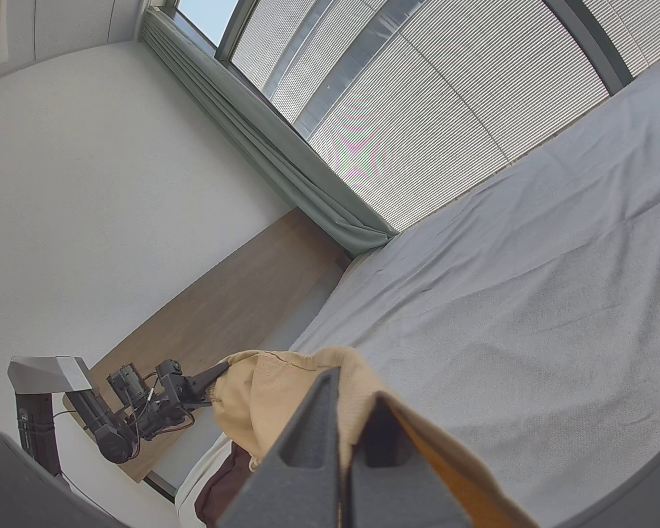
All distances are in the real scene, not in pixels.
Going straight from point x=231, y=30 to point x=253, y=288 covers 1564 mm.
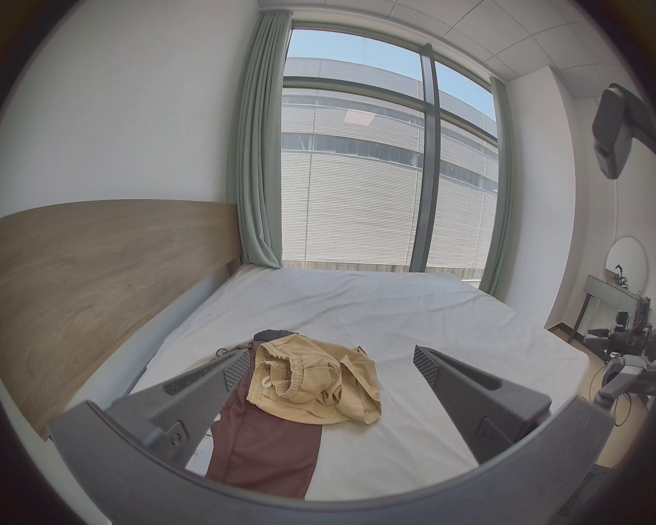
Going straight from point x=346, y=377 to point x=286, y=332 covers 260 mm.
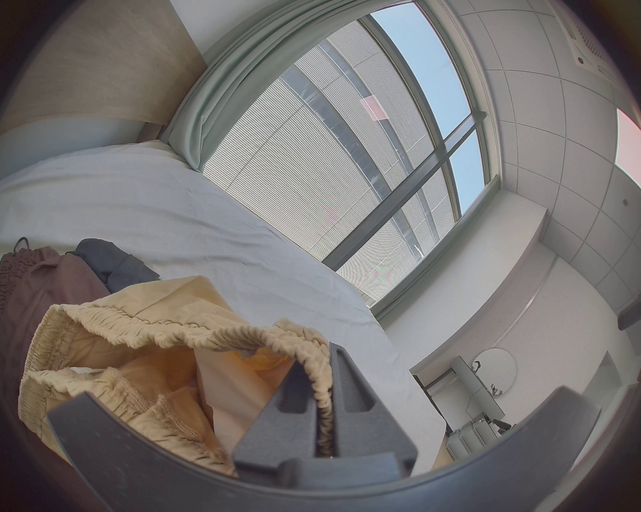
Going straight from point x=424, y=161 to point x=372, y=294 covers 1588 mm.
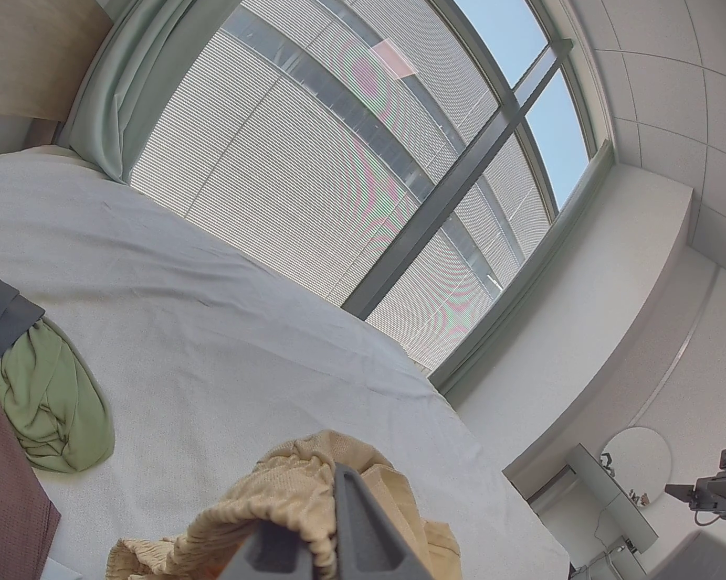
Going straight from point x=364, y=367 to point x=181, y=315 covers 586 mm.
